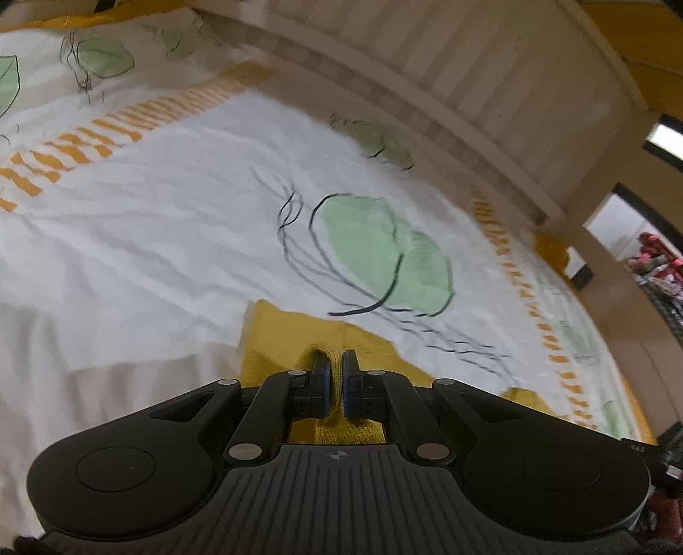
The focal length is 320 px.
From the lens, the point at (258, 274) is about 11.5 inches away.
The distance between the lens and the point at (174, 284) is 8.9 inches.
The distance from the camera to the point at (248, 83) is 27.0 inches.
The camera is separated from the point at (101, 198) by 9.3 inches.
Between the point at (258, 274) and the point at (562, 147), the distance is 56.6 inches.
